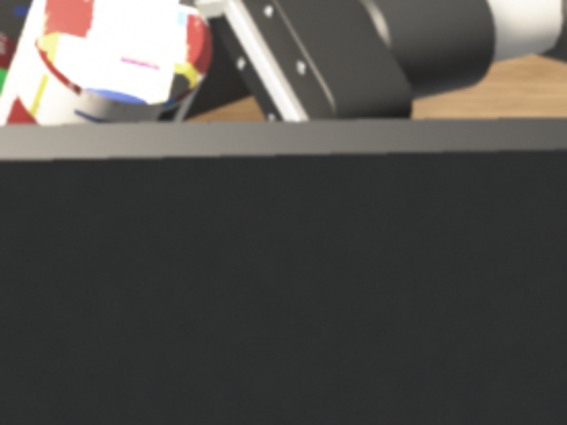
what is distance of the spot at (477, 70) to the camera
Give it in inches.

31.1

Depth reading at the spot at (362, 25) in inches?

29.5

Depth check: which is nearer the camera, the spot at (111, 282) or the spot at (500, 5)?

spot at (111, 282)

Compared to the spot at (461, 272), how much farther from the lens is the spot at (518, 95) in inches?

28.8

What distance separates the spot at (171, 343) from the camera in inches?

25.4

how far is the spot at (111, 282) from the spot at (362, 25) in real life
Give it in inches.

8.0

